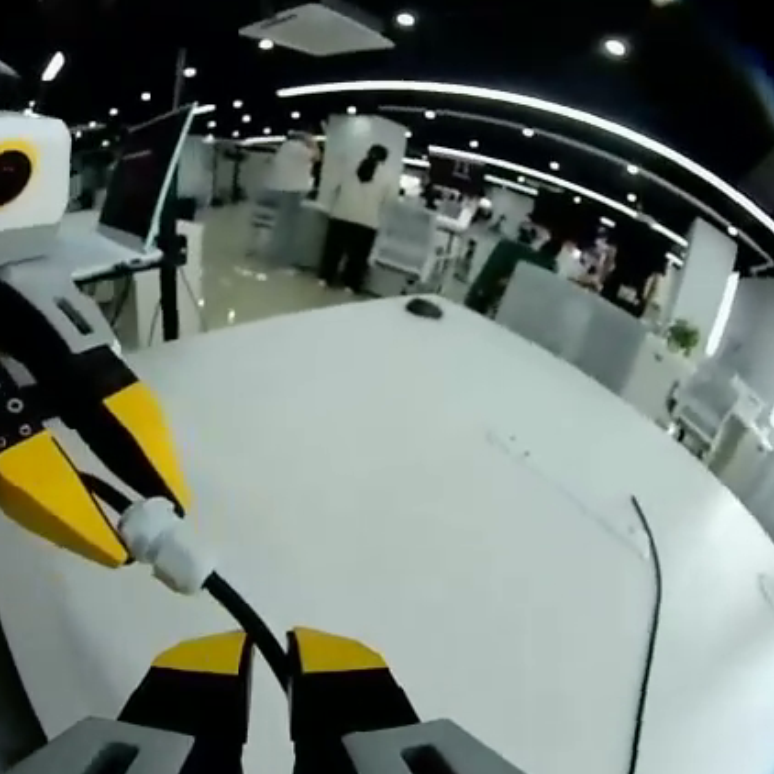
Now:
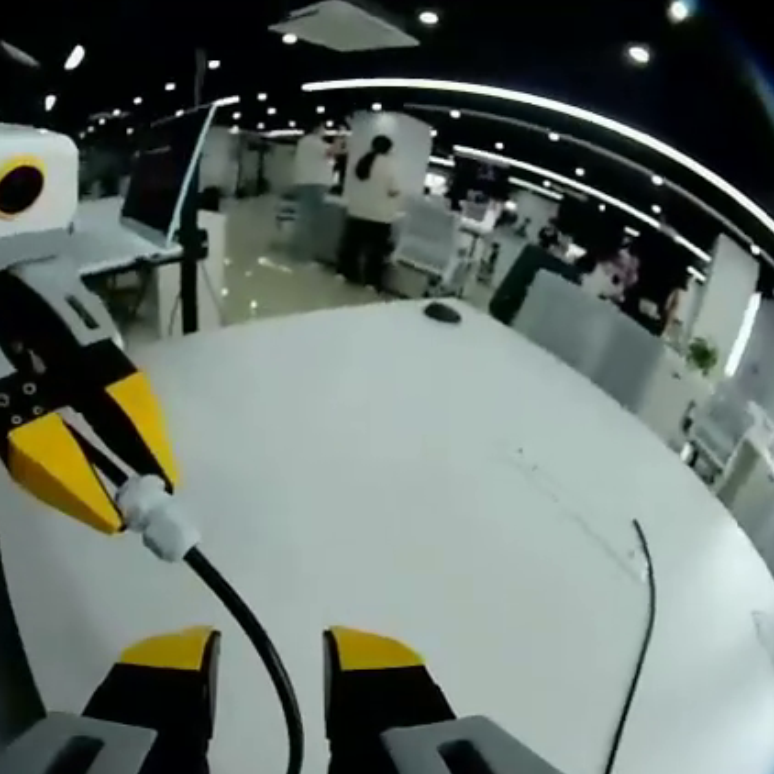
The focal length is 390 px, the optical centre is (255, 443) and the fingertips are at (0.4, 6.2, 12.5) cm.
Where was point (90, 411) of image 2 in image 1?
[86, 428]
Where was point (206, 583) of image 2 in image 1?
[222, 603]
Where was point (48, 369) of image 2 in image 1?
[37, 382]
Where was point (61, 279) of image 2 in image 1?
[50, 281]
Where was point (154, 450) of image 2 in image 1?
[160, 468]
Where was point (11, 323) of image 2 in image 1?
out of view
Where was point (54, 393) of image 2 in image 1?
[43, 409]
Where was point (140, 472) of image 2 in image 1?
[145, 495]
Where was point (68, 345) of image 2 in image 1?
[60, 354]
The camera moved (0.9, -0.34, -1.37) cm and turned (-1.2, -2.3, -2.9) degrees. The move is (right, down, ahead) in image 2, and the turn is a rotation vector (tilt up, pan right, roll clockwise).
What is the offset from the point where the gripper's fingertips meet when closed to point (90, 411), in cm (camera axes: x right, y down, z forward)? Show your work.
Match in image 1: (86, 428)
Lens distortion: too large to triangulate
Estimated depth ≈ 14.8 cm
Right of the camera ≈ -6.7 cm
Down from the camera ≈ -1.3 cm
From the fingertips = (right, down, depth) - fingertips = (-6.7, -1.3, 14.8) - (0.4, 6.2, 12.5) = (-7.1, -7.5, 2.3) cm
Would the fingertips close on that exact spot? no
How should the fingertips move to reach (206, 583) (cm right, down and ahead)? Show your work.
Match in image 1: (222, 603)
Lens distortion: small
Corrected for the turn = (222, 603) rotated by (1.2, 2.3, 2.9) degrees = (230, 592)
Shift in x = 230 - 206 = 24 px
Pixels from centre = 230 - 255 = -25 px
Depth = (focal length · move right - pixels from centre · move ahead) / shift = (390 · 0.9 - (-25) · (-1.37)) / 24 = (351 - 34.25) / 24 = 316.75 / 24 = 13.2 cm
Right of the camera ≈ -1.7 cm
Down from the camera ≈ 5.0 cm
From the fingertips = (right, down, depth) - fingertips = (-1.7, 5.0, 13.2) - (0.4, 6.2, 12.5) = (-2.1, -1.2, 0.7) cm
Would the fingertips close on that exact spot? maybe
